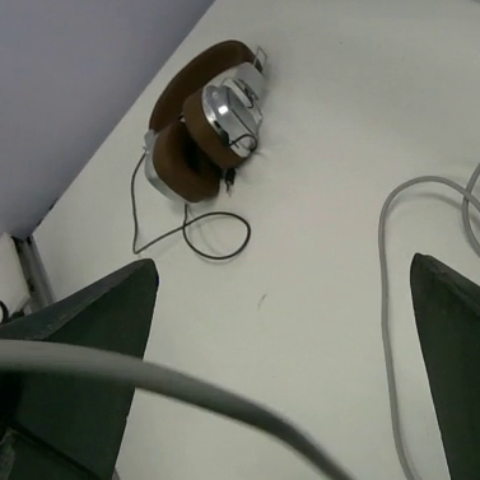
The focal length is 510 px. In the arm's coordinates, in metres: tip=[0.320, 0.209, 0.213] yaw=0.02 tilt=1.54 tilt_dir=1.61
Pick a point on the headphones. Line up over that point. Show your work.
Headphones: pixel (205, 117)
Going straight down, the gripper lands at: (478, 413)
Offset right in the image ~ -0.166 m
Offset up in the image ~ 0.262 m
Image right, in the arm's axes = (cos(yaw), sin(yaw)) = (cos(0.02), sin(0.02)) = (1.000, 0.020)
Image up, in the arm's axes = (-sin(yaw), cos(yaw)) = (-0.020, 1.000)
Move = offset right * image right + offset up * image up = -0.166 * (1.000, 0.020) + 0.262 * (-0.020, 1.000) = (-0.171, 0.259) m
Goal = tip + move = (0.320, 0.209) + (-0.171, 0.259) = (0.149, 0.468) m
Distance to move = sqrt((-0.171)**2 + 0.259**2) = 0.310 m
Lined up to begin with (within 0.02 m)? 0.310 >= 0.02, so no
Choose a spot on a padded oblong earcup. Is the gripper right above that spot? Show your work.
Padded oblong earcup: pixel (183, 167)
Going straight down, the gripper lands at: (478, 413)
Offset right in the image ~ -0.203 m
Offset up in the image ~ 0.234 m
Image right, in the arm's axes = (cos(yaw), sin(yaw)) = (cos(0.02), sin(0.02)) = (1.000, 0.020)
Image up, in the arm's axes = (-sin(yaw), cos(yaw)) = (-0.020, 1.000)
Move = offset right * image right + offset up * image up = -0.203 * (1.000, 0.020) + 0.234 * (-0.020, 1.000) = (-0.208, 0.230) m
Goal = tip + move = (0.320, 0.209) + (-0.208, 0.230) = (0.112, 0.439) m
Distance to move = sqrt((-0.208)**2 + 0.230**2) = 0.310 m
Lined up (within 0.02 m)? 0.310 >= 0.02, so no
